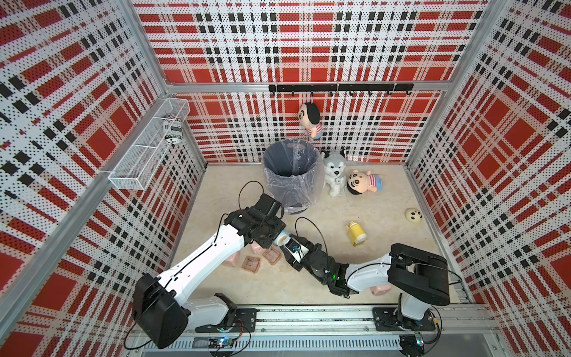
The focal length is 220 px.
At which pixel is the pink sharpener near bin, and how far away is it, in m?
(258, 250), 0.861 m
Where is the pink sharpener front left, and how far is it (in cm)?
(231, 261), 82.4 cm
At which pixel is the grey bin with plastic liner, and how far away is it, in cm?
(293, 169), 99.0 cm
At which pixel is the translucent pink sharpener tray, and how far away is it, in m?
(252, 264), 0.879 m
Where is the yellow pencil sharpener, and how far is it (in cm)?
(357, 234), 88.5 cm
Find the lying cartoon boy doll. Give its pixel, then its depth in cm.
(359, 183), 104.5 cm
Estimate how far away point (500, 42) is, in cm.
71.8
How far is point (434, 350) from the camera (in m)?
0.686
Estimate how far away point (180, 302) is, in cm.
41.9
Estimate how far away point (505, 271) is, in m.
0.712
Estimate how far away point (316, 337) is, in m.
0.727
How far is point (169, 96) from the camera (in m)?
0.917
